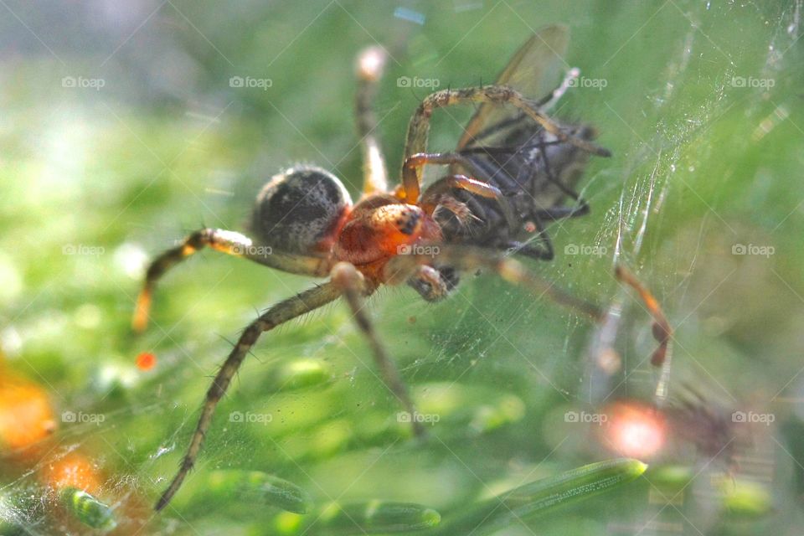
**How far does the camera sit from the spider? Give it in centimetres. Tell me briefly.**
Close to 4.3 cm.

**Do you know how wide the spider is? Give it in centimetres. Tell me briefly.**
Best guess: 1.7 cm.

